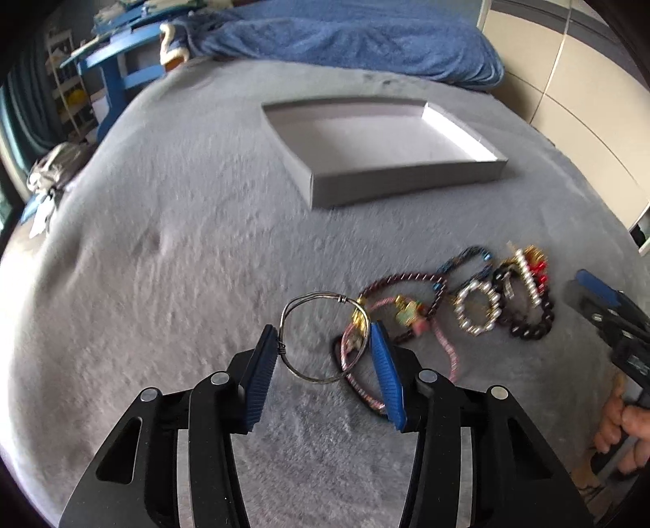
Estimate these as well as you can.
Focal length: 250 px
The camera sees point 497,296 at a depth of 16 cm.
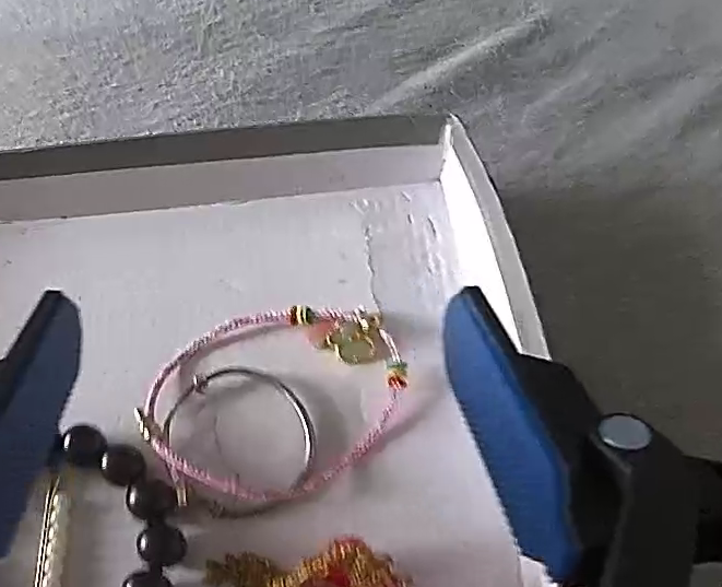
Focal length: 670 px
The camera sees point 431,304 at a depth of 23 cm.
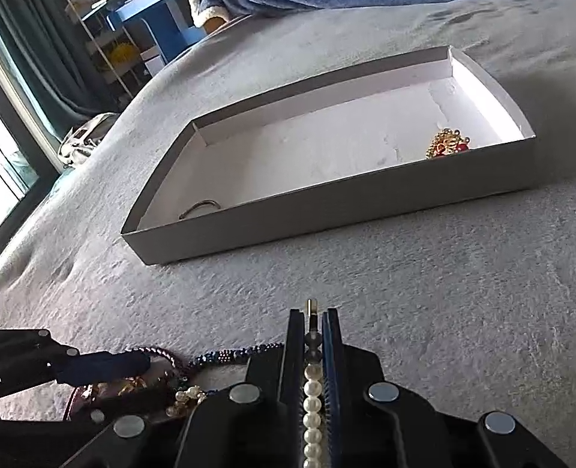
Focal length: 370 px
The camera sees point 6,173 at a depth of 163 cm.
